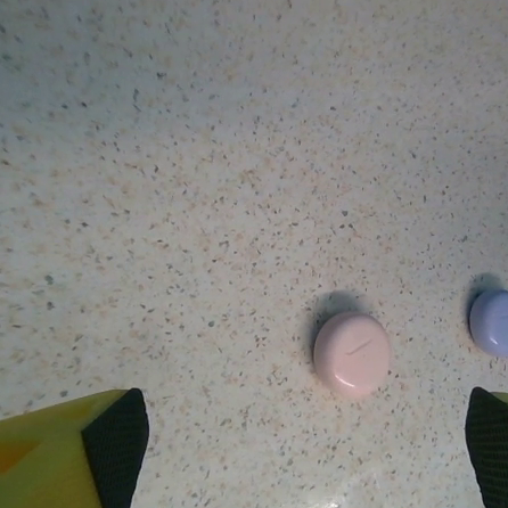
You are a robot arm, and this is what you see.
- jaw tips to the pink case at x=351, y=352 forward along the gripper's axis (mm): 129
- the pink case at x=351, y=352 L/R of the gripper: right
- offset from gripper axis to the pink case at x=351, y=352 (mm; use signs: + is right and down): 25, 91
